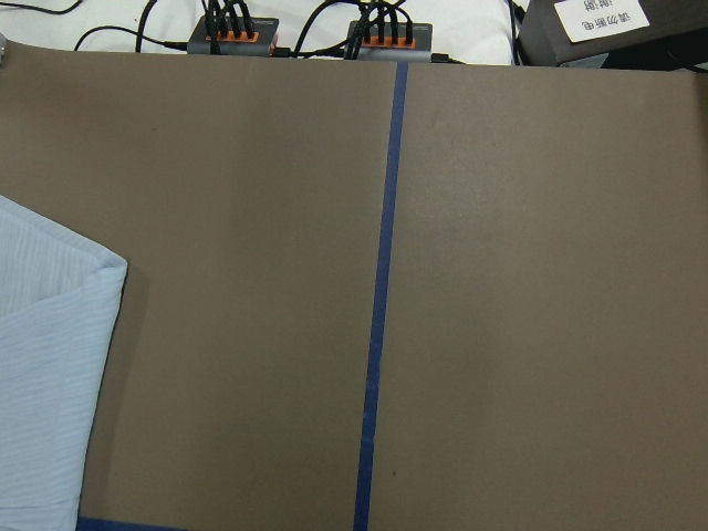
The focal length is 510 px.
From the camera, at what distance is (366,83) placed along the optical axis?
1.495ft

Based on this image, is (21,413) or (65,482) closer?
(65,482)

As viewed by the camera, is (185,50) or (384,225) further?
(185,50)

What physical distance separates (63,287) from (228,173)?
0.17 m

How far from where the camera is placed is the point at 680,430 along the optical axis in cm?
36.4

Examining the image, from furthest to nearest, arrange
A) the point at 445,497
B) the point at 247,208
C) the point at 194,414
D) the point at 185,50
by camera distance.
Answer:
1. the point at 185,50
2. the point at 247,208
3. the point at 194,414
4. the point at 445,497

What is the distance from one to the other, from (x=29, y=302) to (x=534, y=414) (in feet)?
1.34

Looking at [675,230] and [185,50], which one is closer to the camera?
[675,230]

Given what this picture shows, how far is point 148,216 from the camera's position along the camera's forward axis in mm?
435

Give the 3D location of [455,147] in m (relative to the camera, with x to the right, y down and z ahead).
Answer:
(0.085, -0.099, 0.434)

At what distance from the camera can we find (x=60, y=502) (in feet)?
1.19

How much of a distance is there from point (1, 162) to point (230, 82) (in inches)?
8.55

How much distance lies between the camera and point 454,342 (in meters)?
0.39

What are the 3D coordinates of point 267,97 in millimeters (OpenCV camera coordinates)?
(-79, -149, 458)

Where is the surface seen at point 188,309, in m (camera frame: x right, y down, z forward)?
(-0.134, 0.036, 0.411)

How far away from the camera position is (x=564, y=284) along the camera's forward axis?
0.40 m

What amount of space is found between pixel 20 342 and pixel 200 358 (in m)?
0.15

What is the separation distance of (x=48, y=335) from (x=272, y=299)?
0.18 m

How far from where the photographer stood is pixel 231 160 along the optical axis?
0.44 metres

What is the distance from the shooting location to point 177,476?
376 millimetres

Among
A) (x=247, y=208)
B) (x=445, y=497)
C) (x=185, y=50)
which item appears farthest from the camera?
(x=185, y=50)

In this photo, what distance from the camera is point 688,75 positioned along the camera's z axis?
1.439 ft

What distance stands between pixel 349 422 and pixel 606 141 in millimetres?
311
